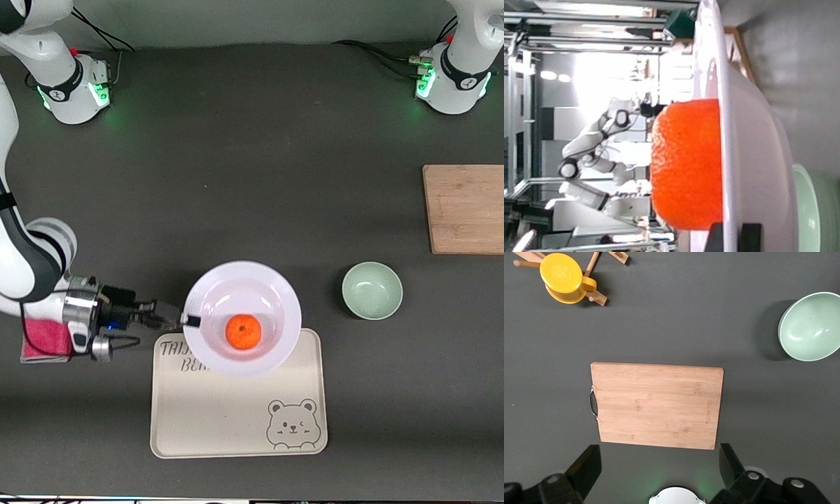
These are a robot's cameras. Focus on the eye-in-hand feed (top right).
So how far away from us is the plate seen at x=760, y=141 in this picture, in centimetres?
Close to 17.1 centimetres.

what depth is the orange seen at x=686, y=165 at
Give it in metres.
Roughly 0.189 metres from the viewpoint.

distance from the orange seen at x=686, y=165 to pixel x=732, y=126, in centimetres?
Just about 4.1 centimetres.

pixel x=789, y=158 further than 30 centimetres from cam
no

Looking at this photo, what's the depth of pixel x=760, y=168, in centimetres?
Maybe 16.7 centimetres.

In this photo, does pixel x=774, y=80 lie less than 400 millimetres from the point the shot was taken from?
no

